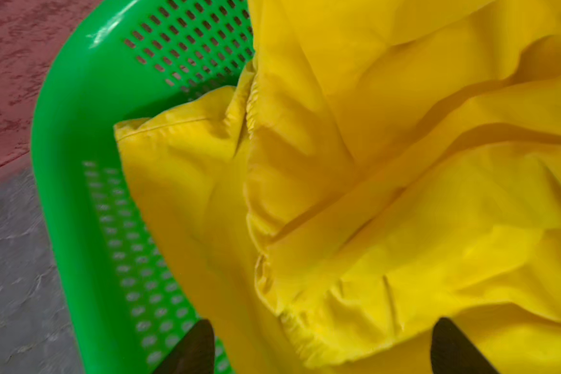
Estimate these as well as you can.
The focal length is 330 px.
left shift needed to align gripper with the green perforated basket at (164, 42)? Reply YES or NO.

YES.

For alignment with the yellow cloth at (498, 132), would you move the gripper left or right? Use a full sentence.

From the hand's current position, the yellow cloth at (498, 132) is to the right.

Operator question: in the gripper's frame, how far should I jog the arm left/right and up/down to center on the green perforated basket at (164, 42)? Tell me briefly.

Move the gripper 9.6 centimetres left and 5.3 centimetres up.

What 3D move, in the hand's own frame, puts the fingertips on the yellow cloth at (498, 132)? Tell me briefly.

You'd move 7.2 centimetres right, 3.7 centimetres up and 5.4 centimetres forward.

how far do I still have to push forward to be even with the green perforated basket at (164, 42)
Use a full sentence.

The fingertips would draw even with the green perforated basket at (164, 42) after a forward move of 15.6 centimetres.

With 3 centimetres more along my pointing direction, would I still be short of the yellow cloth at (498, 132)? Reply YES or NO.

YES.

